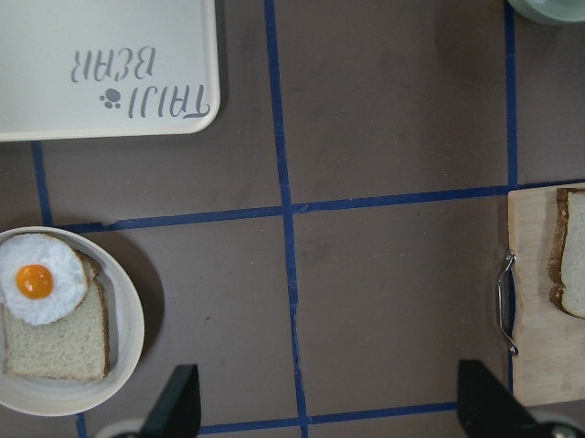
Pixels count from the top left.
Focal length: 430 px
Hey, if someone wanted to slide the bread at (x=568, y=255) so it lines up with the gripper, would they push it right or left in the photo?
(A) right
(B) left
(B)
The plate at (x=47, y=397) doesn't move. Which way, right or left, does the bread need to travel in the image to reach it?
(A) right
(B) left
(B)
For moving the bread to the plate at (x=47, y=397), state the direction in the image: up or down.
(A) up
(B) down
(B)
